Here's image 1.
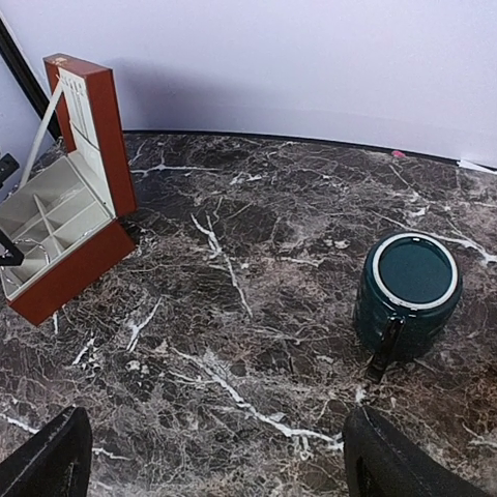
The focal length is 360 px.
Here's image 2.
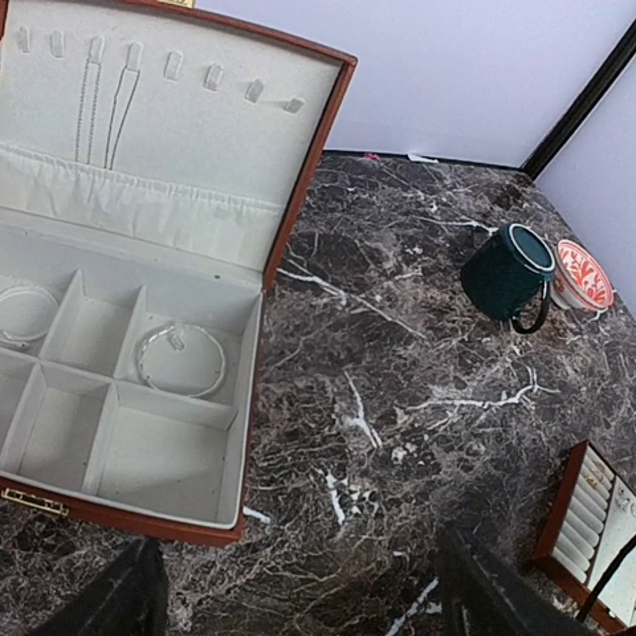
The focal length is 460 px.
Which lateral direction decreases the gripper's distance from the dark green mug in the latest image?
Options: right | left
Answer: right
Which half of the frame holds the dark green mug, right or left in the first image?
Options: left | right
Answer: right
